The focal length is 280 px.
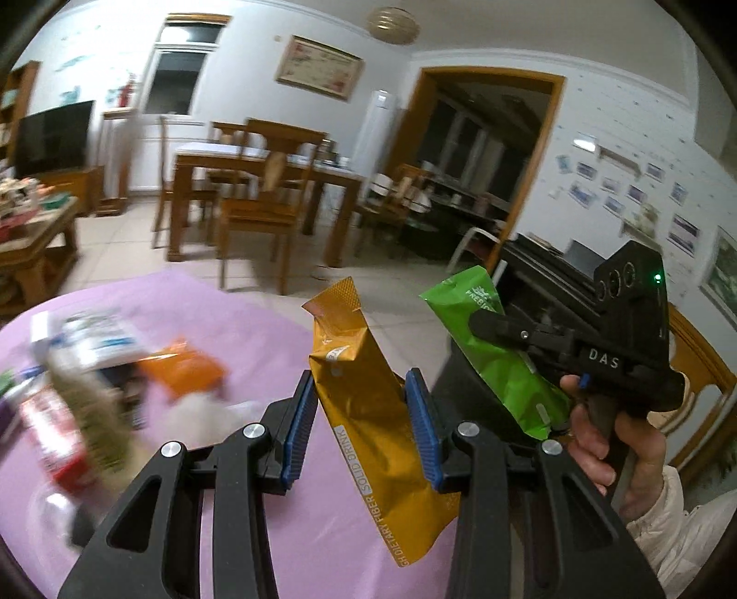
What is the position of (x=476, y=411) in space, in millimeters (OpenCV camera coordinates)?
(151, 136, 350)

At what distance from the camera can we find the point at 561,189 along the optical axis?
1903 mm

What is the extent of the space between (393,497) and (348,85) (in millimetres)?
4414

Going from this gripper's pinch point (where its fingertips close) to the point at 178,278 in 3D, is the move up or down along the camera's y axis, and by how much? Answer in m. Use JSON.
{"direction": "up", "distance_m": 0.083}

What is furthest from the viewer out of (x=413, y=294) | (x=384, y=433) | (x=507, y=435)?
(x=413, y=294)

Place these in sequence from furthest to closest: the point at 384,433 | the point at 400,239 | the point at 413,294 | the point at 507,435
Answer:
the point at 400,239 > the point at 413,294 > the point at 507,435 > the point at 384,433

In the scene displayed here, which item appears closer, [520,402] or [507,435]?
[520,402]

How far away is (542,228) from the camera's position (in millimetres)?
2121

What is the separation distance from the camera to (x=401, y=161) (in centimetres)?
392.8

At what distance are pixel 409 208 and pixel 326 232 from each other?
101.2 centimetres

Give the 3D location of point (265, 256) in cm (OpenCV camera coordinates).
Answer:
(-84.8, -45.8, 232.1)

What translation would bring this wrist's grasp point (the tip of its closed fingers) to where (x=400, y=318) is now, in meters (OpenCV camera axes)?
(0.267, 0.027, 2.022)

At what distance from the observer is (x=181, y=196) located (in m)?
1.611

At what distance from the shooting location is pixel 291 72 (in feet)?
8.774

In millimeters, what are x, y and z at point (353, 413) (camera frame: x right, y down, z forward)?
(-4, 42, 111)

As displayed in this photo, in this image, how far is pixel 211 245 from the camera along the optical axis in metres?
2.196

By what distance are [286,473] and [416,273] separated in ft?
10.234

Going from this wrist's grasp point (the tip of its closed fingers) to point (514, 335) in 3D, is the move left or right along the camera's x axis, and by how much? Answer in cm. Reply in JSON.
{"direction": "right", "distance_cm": 10.4}

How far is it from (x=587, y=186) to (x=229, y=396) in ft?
8.774

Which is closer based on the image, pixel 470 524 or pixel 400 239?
pixel 470 524

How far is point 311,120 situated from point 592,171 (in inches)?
133.36

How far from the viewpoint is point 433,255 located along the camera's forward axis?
11.769ft

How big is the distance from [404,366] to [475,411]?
1355 mm

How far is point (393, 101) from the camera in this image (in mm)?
3162

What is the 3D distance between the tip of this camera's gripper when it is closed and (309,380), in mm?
31

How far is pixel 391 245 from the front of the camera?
341.5 centimetres

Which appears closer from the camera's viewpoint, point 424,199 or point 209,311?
point 209,311
